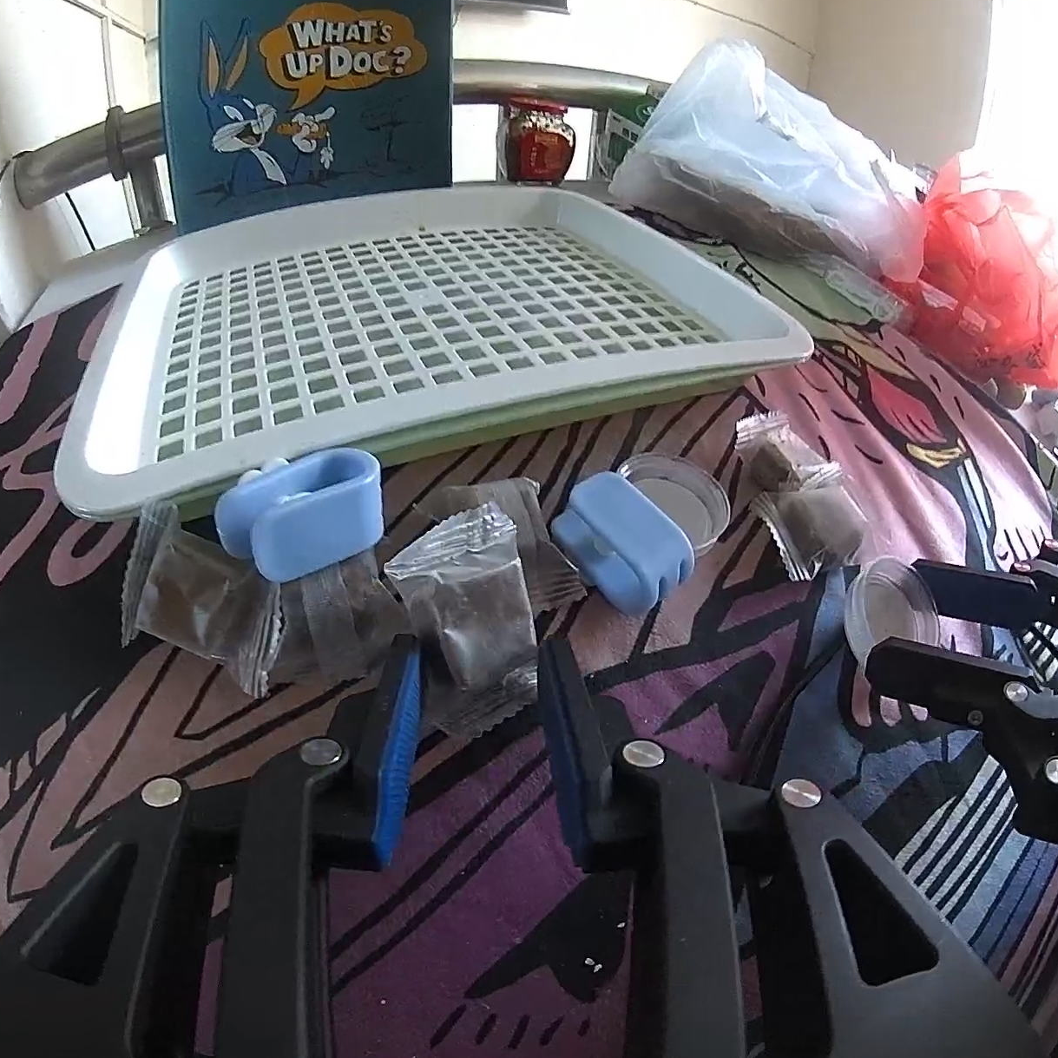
Prompt: How wide do my fingers need to spread to hold the blue clip at (x=625, y=544)?
Response: 3.8cm

Prompt: Depth of the blue clip at (x=625, y=544) from the viewer?
Response: 13.6cm

Prompt: The white slotted tray at (x=374, y=321) — depth?
Response: 23.8cm

